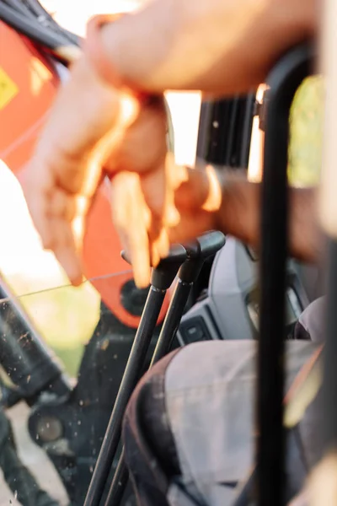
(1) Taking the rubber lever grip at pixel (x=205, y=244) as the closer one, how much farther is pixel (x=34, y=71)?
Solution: Around 0.66m
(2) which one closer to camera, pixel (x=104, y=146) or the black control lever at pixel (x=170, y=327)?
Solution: Pixel (x=104, y=146)
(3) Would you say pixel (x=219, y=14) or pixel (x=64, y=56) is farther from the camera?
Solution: Pixel (x=64, y=56)
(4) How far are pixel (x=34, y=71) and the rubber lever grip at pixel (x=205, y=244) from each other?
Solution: Around 0.79m
